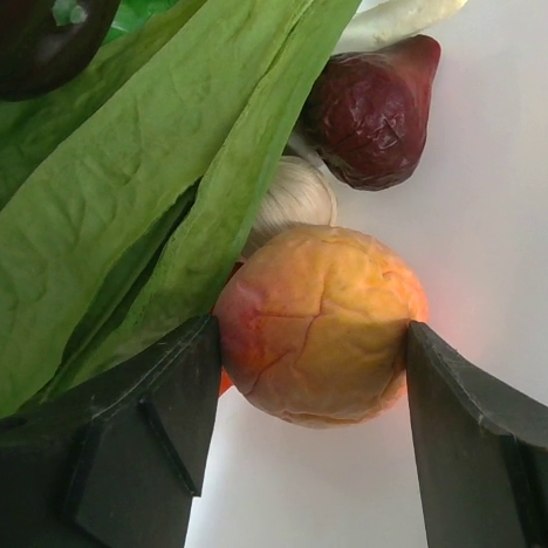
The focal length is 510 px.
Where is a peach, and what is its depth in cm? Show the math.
Location: (320, 302)
Opposite edges: (285, 420), (348, 230)
Size in pixels = sqrt((348 - 285)^2 + (420 - 230)^2) = 200 px
True size: about 5.8 cm
Depth = focal length * true size / size in pixels = 510 * 5.8 / 200 = 14.8 cm
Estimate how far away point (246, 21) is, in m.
0.146
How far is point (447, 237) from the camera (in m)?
0.179
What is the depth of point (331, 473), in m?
0.193
